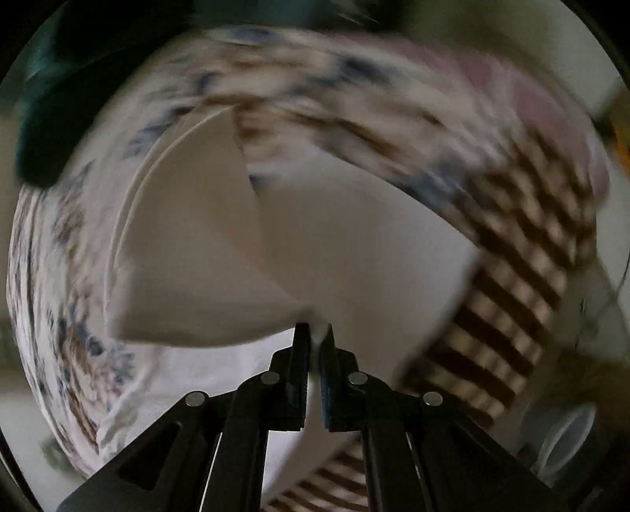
Prompt: Can you estimate how far pixel 445,366 is from pixel 482,253 in millimetres? A rough figure will do. Leave out the unit.
Response: 83

Prompt: camera to pixel 445,366 distance pls
In millimetres, please. A rough figure will do. Leave out the unit.
Response: 143

Prompt: dist pixel 262,342 to pixel 336,102 in millimetres? A rough figure will do. Leave out the unit.
Response: 190

Prompt: Check: pixel 330,132 nearer than 300 mm to camera? Yes or no?
Response: Yes.

Prompt: Judging from the image, how far is pixel 387,113 from pixel 330,132 in millimetres? A rough figure will do. Leave out the unit.
Response: 49

Prompt: In terms of depth, which comes first from the camera: pixel 336,102 or pixel 478,343?
Response: pixel 478,343

